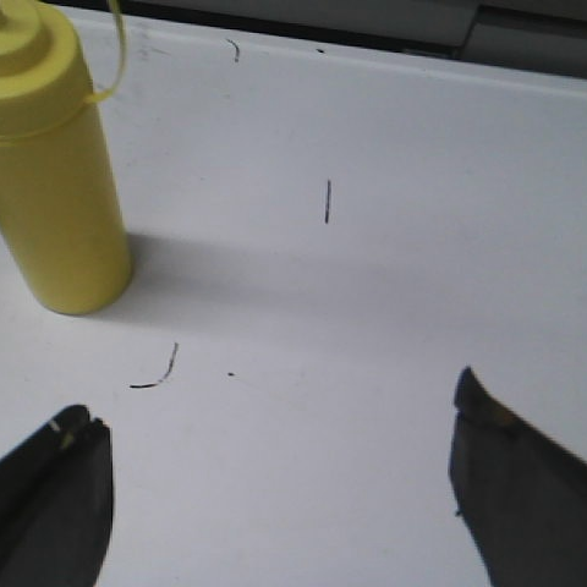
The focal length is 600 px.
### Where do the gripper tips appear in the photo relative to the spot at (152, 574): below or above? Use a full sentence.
The gripper tips appear above the spot at (152, 574) in the photo.

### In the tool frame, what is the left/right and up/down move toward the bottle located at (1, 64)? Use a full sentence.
The sideways and vertical offset from the gripper's axis to the bottle located at (1, 64) is 10.1 cm to the left and 6.7 cm up.

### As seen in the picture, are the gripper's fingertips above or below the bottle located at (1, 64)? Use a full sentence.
The gripper's fingertips appear below the bottle located at (1, 64) in the picture.

